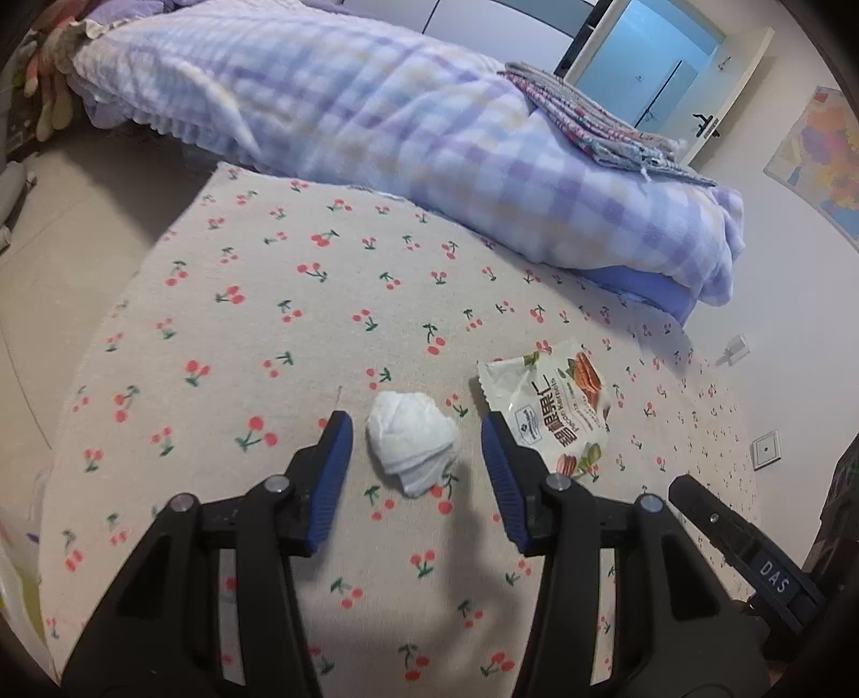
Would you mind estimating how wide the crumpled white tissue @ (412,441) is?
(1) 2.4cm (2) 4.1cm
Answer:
(2)
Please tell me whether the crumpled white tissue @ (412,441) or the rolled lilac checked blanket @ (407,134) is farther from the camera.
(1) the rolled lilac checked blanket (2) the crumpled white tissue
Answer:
(1)
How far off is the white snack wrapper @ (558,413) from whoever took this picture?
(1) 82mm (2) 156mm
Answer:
(2)
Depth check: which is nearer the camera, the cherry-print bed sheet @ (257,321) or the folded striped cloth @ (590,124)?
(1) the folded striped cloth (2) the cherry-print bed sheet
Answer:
(2)
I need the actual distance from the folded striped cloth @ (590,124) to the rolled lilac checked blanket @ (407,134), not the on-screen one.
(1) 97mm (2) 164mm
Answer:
(2)
